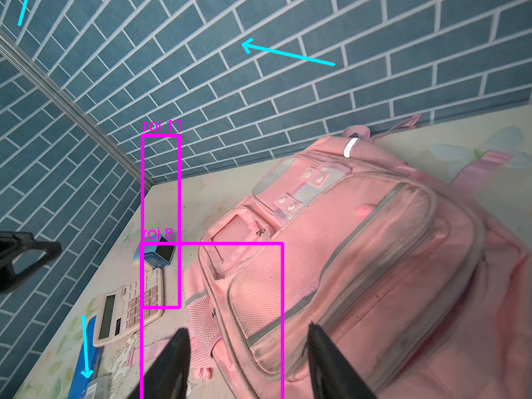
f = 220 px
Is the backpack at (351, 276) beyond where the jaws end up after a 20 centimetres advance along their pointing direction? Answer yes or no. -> No
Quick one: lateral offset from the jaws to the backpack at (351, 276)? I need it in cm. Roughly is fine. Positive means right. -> 9
